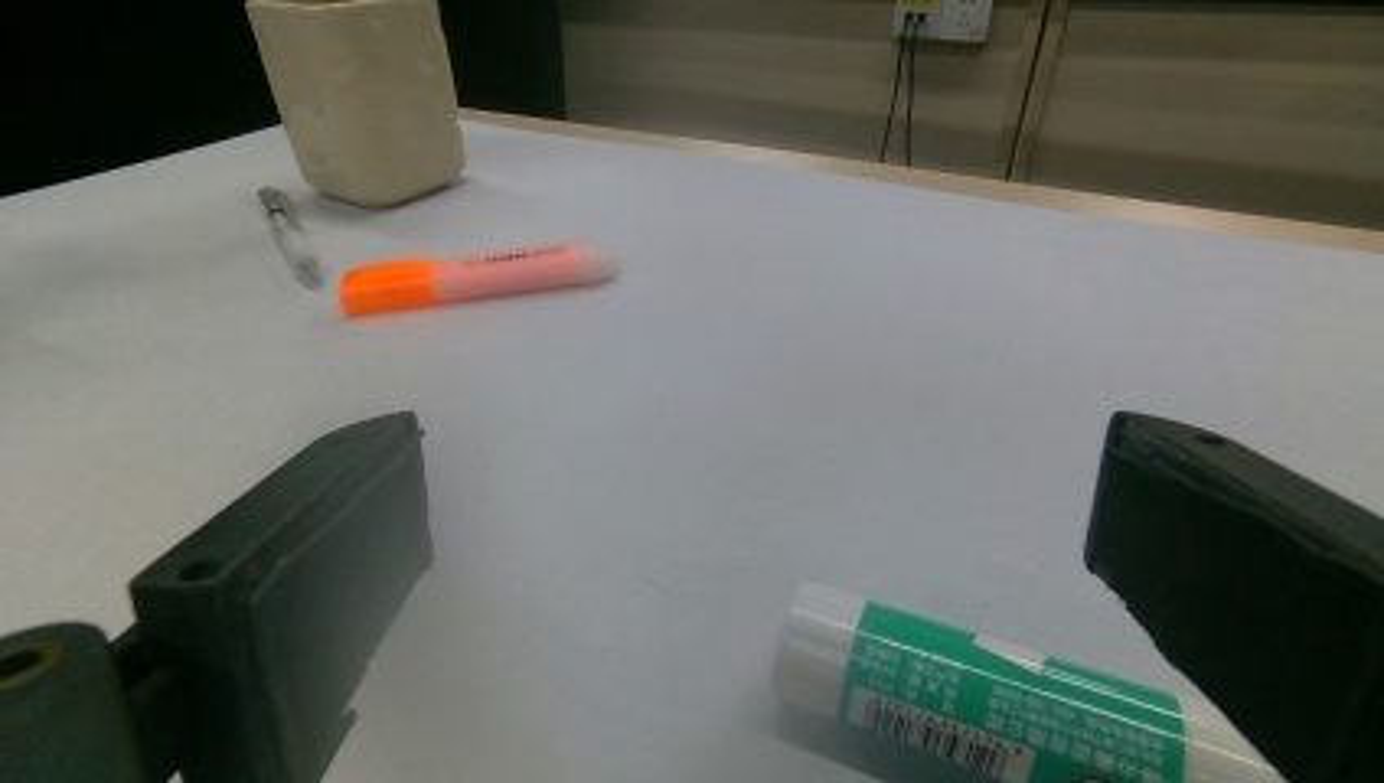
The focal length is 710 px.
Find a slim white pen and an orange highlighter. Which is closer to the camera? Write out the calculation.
Slim white pen: at (292, 239), depth ~ 37.7 cm
Orange highlighter: at (399, 285), depth ~ 30.6 cm
Comparison: 30.6 < 37.7
Answer: orange highlighter
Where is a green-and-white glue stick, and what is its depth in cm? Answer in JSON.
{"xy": [997, 709], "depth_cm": 12.8}
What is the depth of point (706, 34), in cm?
149.0
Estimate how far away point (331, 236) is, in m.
0.38
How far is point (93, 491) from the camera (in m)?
0.22
